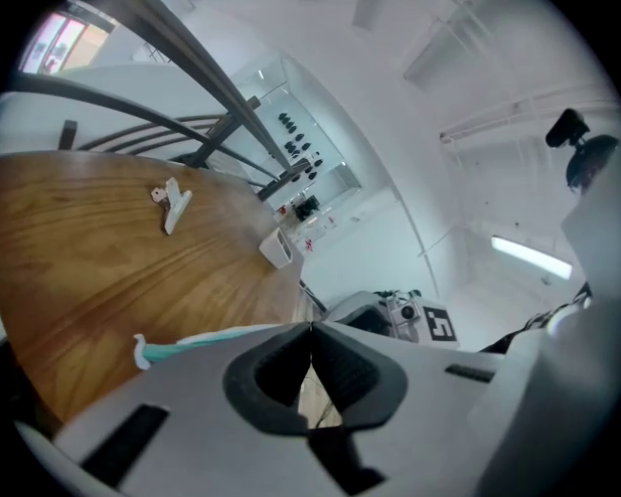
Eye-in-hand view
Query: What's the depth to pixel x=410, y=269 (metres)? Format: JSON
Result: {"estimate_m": 2.412}
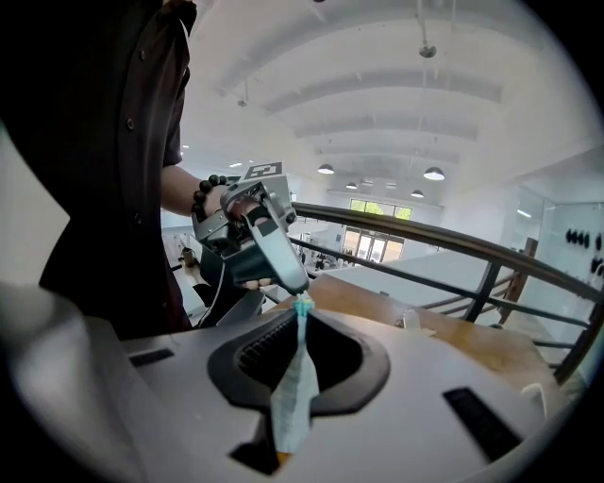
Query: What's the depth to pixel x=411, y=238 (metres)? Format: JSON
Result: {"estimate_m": 0.518}
